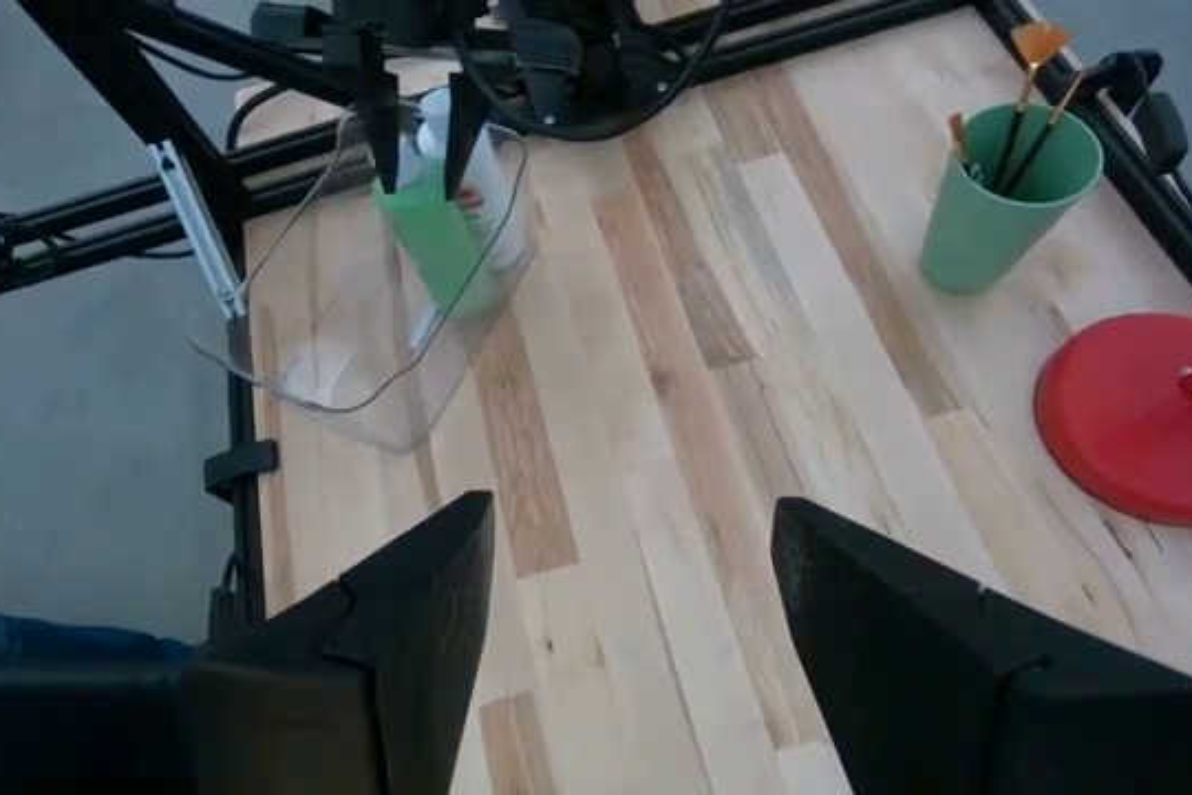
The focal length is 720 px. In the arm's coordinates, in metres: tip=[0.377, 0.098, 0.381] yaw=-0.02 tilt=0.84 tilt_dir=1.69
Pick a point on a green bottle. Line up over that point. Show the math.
Green bottle: at (424, 217)
Spot straight below the gripper: (681, 705)
Offset right in the image ≈ -0.152 m
Offset up in the image ≈ 0.300 m
Image right, in the arm's axes = (cos(yaw), sin(yaw)) = (cos(-0.02), sin(-0.02)) = (1.000, -0.020)
Image up, in the arm's axes = (-sin(yaw), cos(yaw)) = (0.020, 1.000)
Move = offset right · image right + offset up · image up = -0.152 · (1.000, -0.020) + 0.300 · (0.020, 1.000) = (-0.146, 0.303) m
Target = tip + move = (0.377, 0.098) + (-0.146, 0.303) = (0.231, 0.401) m
Distance to move = √((-0.146)² + 0.303²) = 0.336 m
Lined up to begin with (within 0.02 m)? 0.336 ≥ 0.02, so no
